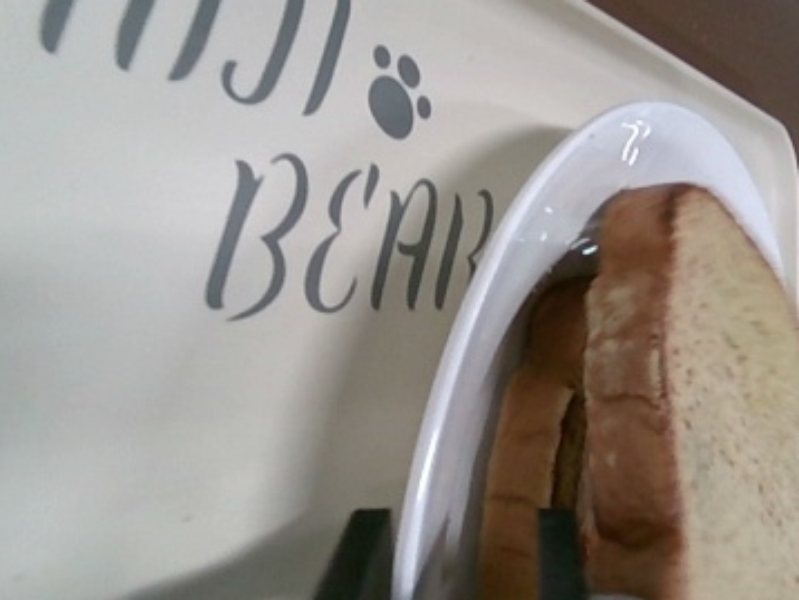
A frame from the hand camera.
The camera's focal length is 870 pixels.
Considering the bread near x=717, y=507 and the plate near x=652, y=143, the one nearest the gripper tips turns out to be the bread.
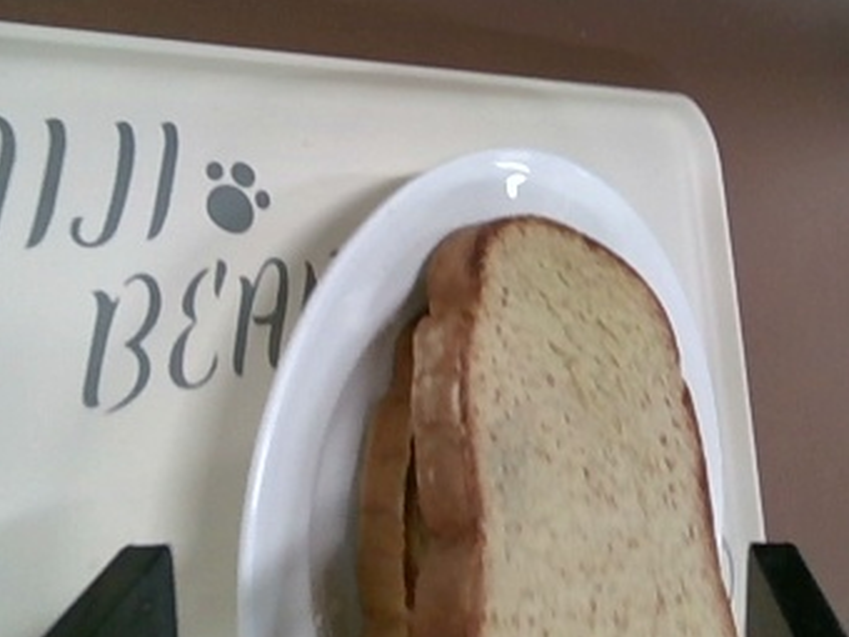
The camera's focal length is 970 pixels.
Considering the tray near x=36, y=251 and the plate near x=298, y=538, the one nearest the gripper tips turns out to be the plate.
